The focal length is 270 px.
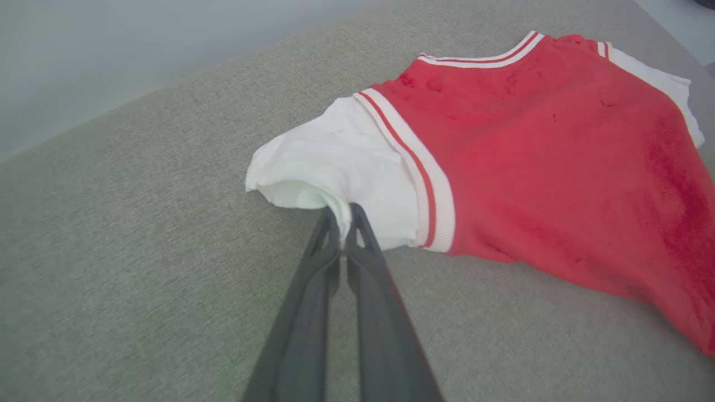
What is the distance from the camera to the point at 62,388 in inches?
5.16

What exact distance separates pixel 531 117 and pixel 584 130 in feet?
0.183

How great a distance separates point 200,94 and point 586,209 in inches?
12.42

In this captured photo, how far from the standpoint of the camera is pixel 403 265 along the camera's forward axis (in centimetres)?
17.8

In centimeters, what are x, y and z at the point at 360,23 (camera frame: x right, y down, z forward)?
(0.4, -17.2, 27.5)

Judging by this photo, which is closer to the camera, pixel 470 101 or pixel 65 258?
pixel 65 258

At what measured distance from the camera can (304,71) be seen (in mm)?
239

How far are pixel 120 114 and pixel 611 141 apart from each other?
407mm

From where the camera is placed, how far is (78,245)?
16.0cm

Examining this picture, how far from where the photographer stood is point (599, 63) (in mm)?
273

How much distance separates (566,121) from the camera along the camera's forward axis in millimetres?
227

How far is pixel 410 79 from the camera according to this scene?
23.8 centimetres

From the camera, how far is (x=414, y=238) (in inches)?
6.51

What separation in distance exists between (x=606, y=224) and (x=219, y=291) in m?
0.274

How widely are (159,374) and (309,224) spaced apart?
0.114m

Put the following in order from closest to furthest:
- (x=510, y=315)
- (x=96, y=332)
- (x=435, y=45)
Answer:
(x=96, y=332) < (x=510, y=315) < (x=435, y=45)

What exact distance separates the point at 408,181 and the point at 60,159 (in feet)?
0.803

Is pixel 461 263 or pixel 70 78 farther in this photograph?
pixel 70 78

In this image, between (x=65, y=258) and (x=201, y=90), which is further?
(x=201, y=90)

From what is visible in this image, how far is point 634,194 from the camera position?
0.212 metres

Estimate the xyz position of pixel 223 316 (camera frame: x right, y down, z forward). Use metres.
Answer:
(-0.076, 0.071, 0.154)

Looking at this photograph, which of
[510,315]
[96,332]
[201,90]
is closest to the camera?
[96,332]

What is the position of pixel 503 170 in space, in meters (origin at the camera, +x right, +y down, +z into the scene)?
(0.108, -0.016, 0.198)
